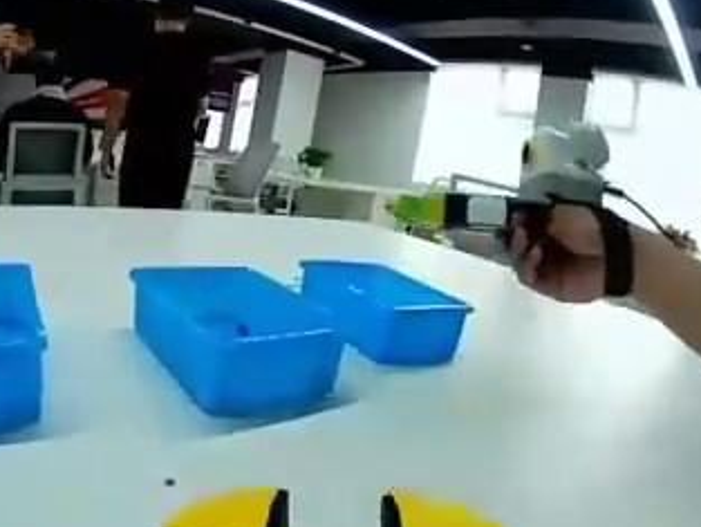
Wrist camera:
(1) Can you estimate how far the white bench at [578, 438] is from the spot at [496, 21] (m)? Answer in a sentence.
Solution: They're about 4.55 m apart.
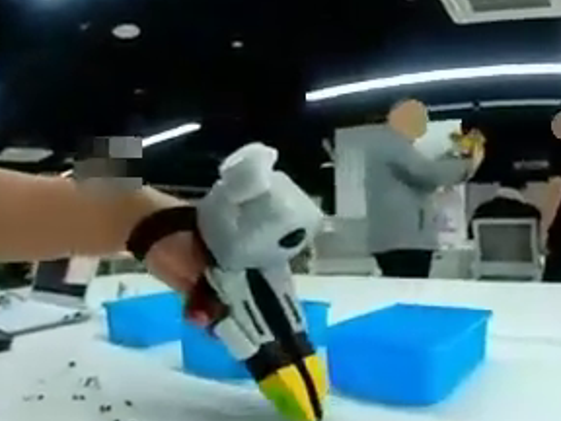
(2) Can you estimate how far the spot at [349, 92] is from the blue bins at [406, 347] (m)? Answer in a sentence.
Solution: They're about 4.27 m apart.
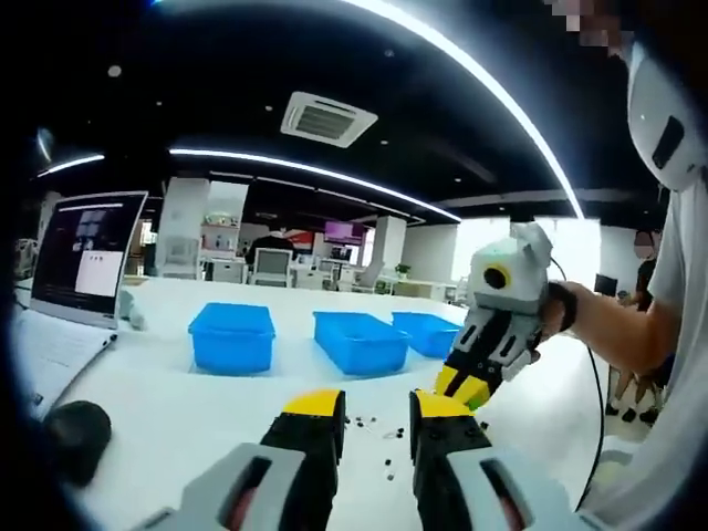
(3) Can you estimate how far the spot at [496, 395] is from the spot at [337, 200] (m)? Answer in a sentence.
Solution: They're about 5.31 m apart.
